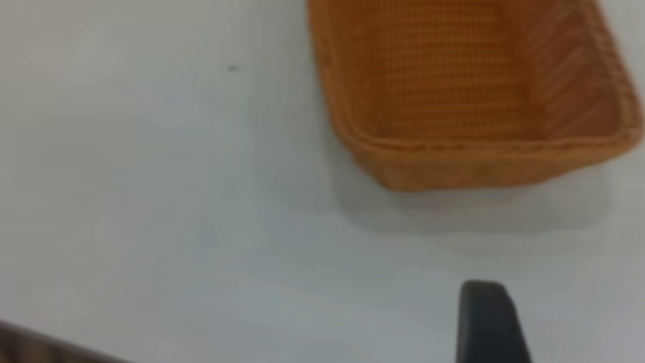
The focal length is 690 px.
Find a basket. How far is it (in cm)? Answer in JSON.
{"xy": [468, 33], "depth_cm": 57.6}
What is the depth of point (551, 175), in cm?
45.8
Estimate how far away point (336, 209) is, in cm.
48.8
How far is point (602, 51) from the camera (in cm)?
45.9
